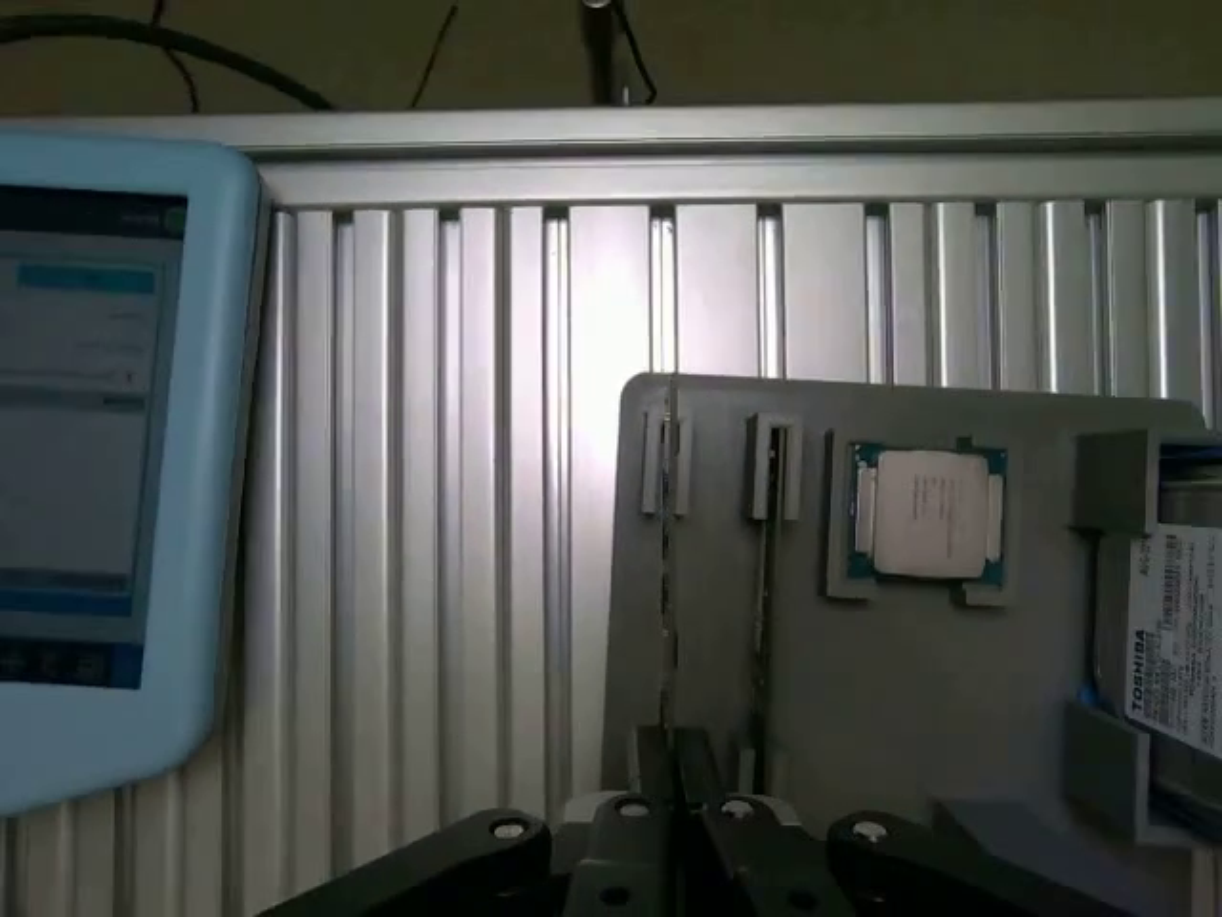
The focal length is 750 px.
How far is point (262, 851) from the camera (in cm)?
27.2
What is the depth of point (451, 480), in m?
0.278
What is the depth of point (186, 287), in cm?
24.6
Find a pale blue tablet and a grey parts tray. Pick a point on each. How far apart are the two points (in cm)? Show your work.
Pale blue tablet: at (128, 237), depth ≈ 25.0 cm
Grey parts tray: at (913, 692), depth ≈ 26.1 cm
Offset in the image plane ≈ 31.0 cm
Depth offset = 26.1 - 25.0 = 1.1 cm
Straight-line distance = √(offset in the image plane² + depth offset²) = √(31.0² + 1.1²) = 31.0 cm
